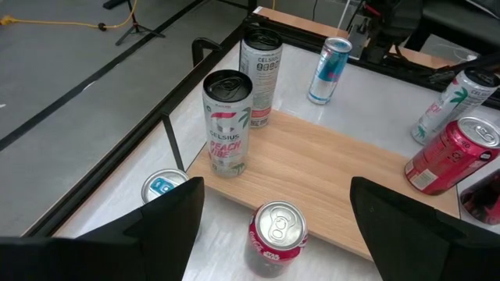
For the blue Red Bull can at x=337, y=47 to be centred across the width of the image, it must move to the left.
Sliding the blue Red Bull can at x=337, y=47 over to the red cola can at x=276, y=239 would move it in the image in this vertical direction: down.
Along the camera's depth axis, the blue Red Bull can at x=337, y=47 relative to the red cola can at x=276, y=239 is farther.
